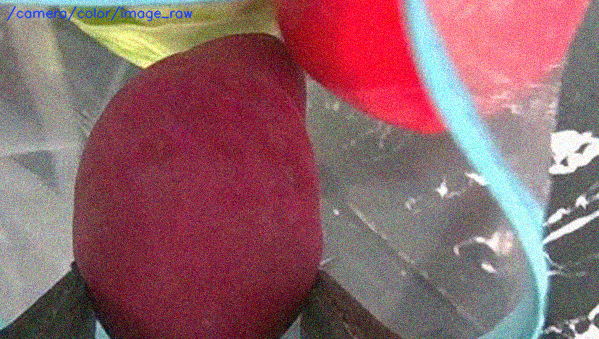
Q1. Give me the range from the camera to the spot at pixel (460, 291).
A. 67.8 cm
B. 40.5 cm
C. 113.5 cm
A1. B

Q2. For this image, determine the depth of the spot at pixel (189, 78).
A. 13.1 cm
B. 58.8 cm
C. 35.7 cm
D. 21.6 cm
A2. A

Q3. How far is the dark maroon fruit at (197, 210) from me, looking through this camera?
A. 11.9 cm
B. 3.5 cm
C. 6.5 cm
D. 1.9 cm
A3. A

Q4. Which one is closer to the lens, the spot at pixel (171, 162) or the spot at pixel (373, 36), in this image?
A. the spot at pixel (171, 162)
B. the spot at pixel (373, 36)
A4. A

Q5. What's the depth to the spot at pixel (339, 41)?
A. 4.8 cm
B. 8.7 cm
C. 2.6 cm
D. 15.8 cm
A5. D

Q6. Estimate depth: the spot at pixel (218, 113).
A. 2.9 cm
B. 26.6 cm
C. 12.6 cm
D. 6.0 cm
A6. C

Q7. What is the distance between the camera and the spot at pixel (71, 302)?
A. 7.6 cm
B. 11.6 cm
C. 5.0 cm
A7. B

